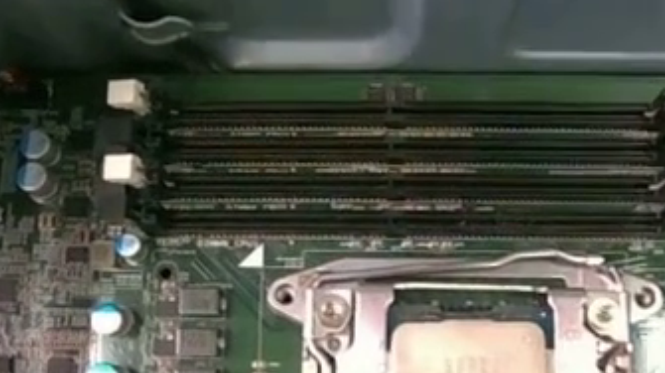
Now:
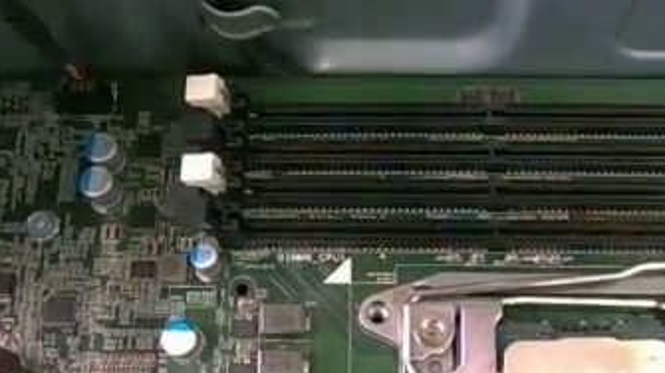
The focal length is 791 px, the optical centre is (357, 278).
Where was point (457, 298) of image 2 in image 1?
[354, 283]
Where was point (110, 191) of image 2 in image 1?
[45, 185]
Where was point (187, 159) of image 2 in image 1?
[109, 160]
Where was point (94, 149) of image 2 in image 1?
[29, 147]
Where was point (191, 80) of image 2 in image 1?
[113, 85]
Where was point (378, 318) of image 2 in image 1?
[285, 299]
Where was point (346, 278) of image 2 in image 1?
[258, 262]
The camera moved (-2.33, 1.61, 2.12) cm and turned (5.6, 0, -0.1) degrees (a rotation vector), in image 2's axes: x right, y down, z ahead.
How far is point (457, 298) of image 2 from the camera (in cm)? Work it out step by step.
Same point in image 1: (354, 283)
Lens distortion: small
Corrected for the turn = (354, 283) rotated by (-5.6, 0, 0.1) degrees = (354, 361)
Shift in x = 354 - 457 = -103 px
Pixels from centre = 354 - 357 = -3 px
Depth = (focal length · move right - pixels from centre · move ahead) / shift = (791 · (-2.33) - (-3) · 2.12) / (-103) = (-1843.03 - (-6.36)) / (-103) = -1836.67 / (-103) = 17.8 cm
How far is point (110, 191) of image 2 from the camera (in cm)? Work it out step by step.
Same point in image 1: (45, 185)
Lens distortion: small
Corrected for the turn = (45, 185) rotated by (-5.6, 0, 0.1) degrees = (47, 262)
Shift in y = 262 - 191 = 71 px
Pixels from centre = 262 - 278 = -16 px
Depth = (focal length · move down - pixels from centre · move ahead) / shift = (791 · 1.61 - (-16) · 2.12) / 71 = (1273.51 - (-33.92)) / 71 = 1307.43 / 71 = 18.4 cm
